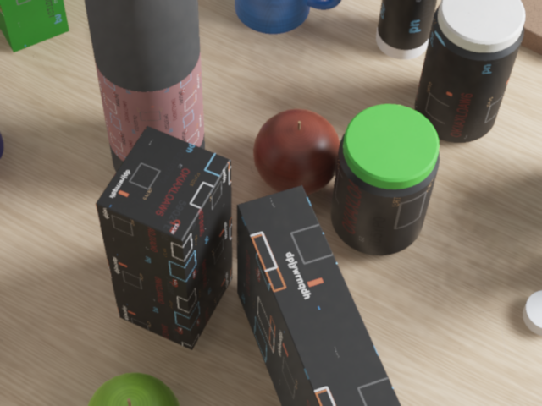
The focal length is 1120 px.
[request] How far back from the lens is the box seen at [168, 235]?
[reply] 79.3 centimeters
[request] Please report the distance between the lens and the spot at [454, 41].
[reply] 95.7 centimeters
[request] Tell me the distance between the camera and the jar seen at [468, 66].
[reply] 96.7 centimeters
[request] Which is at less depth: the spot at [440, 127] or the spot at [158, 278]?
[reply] the spot at [158, 278]
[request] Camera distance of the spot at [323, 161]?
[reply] 98.4 centimeters
